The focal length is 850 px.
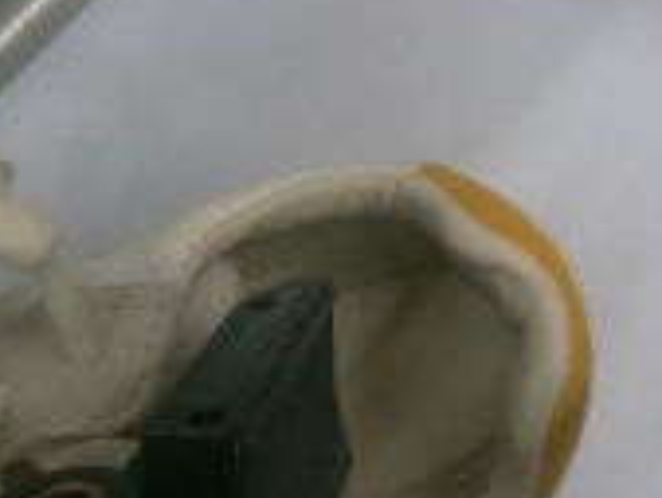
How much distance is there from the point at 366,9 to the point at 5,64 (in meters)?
0.07

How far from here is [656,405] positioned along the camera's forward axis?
170 mm

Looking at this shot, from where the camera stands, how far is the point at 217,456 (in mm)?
66

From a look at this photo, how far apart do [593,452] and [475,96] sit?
0.08 metres

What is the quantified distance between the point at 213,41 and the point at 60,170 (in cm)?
4.2

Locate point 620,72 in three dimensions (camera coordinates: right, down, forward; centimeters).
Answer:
(6.6, -4.0, 18.9)

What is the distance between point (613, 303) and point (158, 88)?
106 mm

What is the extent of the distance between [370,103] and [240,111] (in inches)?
1.07

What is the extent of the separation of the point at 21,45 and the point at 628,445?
14.9 cm

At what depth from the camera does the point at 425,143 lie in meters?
0.18

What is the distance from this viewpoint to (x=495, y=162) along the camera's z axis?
0.18m

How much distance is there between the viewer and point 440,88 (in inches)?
7.42

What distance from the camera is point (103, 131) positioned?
0.613 ft

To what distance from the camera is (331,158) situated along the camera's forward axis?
0.18m

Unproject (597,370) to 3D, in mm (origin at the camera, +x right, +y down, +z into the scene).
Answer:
(56, 25, 172)

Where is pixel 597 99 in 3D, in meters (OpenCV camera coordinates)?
(0.060, -0.034, 0.187)

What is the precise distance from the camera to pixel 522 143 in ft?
0.61

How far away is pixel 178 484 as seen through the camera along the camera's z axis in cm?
6.7
